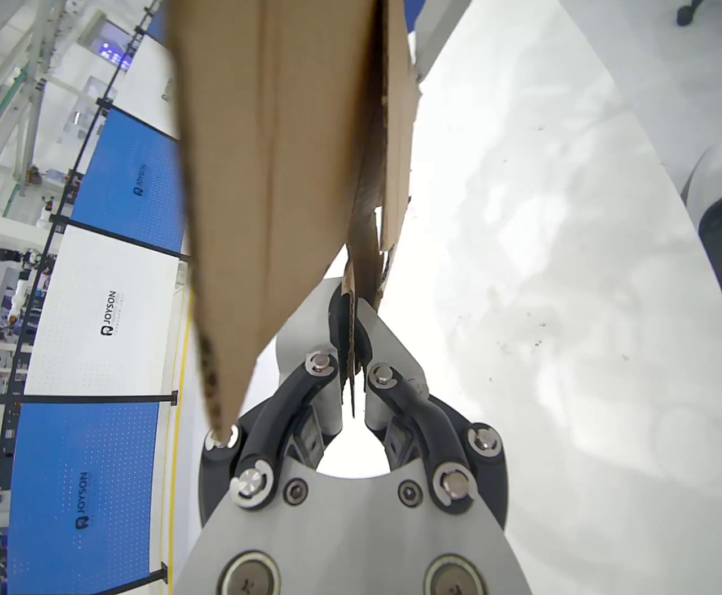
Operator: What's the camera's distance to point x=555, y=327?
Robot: 0.284 meters
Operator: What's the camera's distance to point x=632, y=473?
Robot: 0.220 meters
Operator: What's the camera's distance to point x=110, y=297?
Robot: 2.271 meters
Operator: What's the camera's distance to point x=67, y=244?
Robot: 2.096 meters
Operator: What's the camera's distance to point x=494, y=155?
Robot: 0.364 meters
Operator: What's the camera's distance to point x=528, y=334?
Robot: 0.299 meters
